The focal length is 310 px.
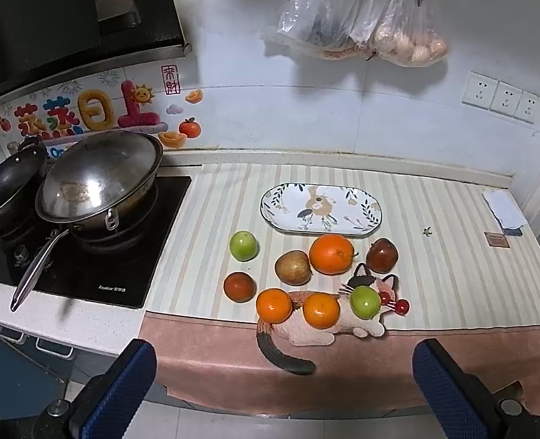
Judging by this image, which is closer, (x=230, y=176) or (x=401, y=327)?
(x=401, y=327)

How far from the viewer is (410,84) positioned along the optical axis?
0.663 metres

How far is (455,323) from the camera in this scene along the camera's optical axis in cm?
51.2

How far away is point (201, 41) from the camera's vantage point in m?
0.637

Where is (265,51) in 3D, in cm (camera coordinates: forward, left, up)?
(65.0, 1.3, 39.2)

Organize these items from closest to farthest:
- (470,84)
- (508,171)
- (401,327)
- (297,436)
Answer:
(401,327), (470,84), (508,171), (297,436)

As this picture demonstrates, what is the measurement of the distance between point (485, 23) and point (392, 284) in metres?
0.665

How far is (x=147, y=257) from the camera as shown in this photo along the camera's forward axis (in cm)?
64.8

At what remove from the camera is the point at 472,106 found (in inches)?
26.21

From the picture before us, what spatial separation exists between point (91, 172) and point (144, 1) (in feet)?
1.185

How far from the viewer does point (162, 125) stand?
2.670 ft

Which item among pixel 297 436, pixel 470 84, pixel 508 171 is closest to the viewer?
pixel 470 84

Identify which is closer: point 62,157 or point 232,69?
point 62,157

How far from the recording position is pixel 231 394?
1.754ft

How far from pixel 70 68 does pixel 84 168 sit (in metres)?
0.292

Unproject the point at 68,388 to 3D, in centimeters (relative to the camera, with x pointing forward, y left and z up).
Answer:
(104.5, 93.8, -73.8)

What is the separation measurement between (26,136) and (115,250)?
647mm

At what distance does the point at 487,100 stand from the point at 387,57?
335mm

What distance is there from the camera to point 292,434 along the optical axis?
1.009 meters

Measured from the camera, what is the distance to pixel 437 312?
21.06 inches

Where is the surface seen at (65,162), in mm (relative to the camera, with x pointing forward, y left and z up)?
(571, 447, 136)

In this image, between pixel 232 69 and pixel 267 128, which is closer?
pixel 232 69

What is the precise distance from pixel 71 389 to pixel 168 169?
3.603 feet
